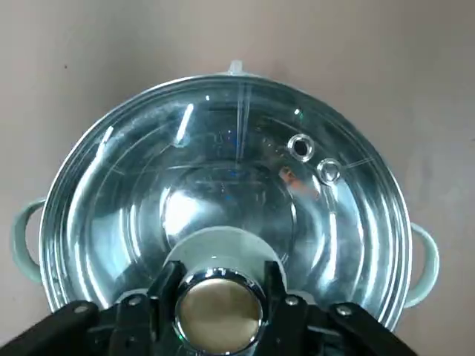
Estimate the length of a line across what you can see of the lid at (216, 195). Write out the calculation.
Actual size ~ 20.8 cm
Edges: (52, 187), (404, 206)
Size in pixels = sqrt((404 - 52)**2 + (206 - 187)**2) = 353 px
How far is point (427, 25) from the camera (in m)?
0.300
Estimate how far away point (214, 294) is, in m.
0.117
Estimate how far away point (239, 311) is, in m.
0.118
